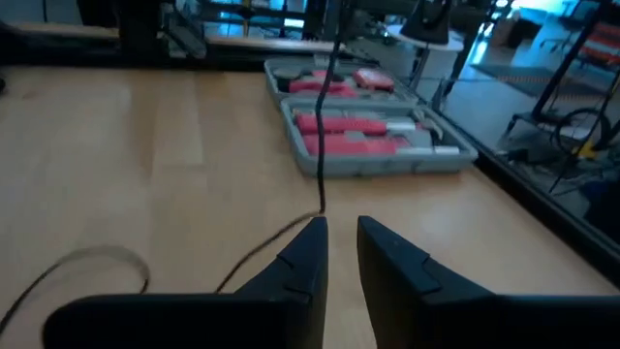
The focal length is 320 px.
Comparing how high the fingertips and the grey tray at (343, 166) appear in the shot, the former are lower.
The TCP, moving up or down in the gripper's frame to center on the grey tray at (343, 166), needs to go 40 mm down.
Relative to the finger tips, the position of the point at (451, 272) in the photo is lower.
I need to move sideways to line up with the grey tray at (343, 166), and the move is 18 mm to the right.
